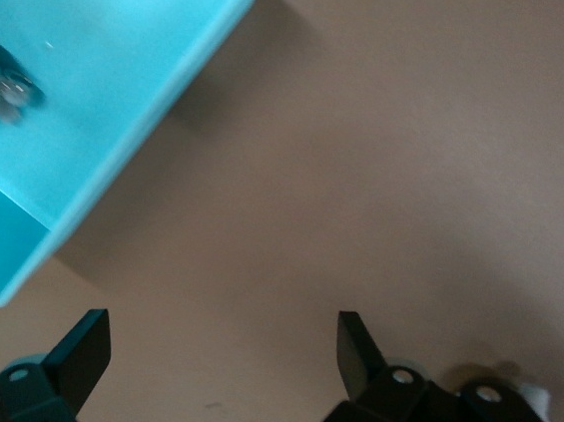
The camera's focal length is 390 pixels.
Figure out the distance from the fingertips to the blue container seen at (112,25). Report lengths in millimeters. Just the number.

272

